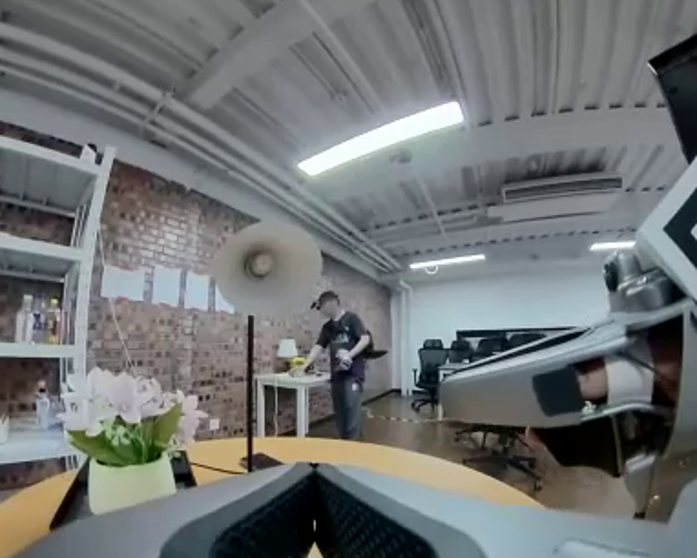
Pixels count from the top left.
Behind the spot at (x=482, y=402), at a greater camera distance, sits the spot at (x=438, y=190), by 3.27 m.
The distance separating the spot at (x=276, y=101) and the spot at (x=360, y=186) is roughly 1.11 m.
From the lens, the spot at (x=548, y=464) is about 1.80 m away.
